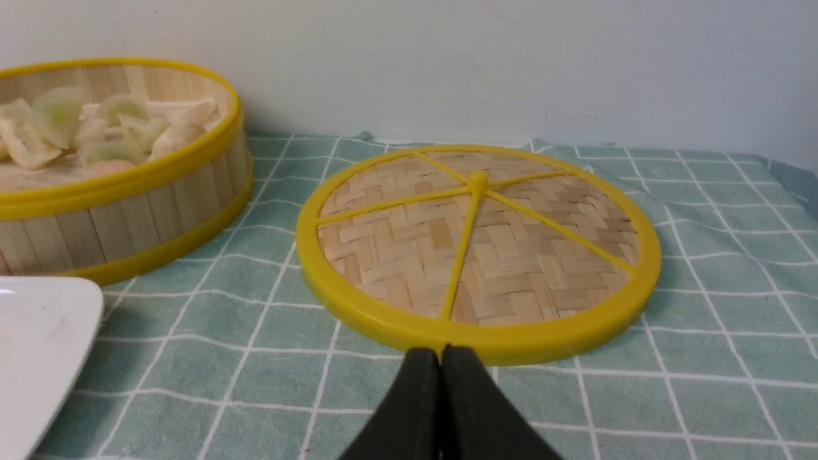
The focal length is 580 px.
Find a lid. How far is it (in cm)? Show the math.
Location: (480, 255)
Opposite edges: (298, 222), (655, 283)
Apparent size = √((655 − 298)² + (283 − 222)²) = 362 px
Actual size ≈ 24.6 cm
Distance = focal length × actual size / apparent size = 580 × 24.6 / 362 = 39.4 cm
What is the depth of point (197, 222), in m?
0.412
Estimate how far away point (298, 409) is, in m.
0.302
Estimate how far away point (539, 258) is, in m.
0.368
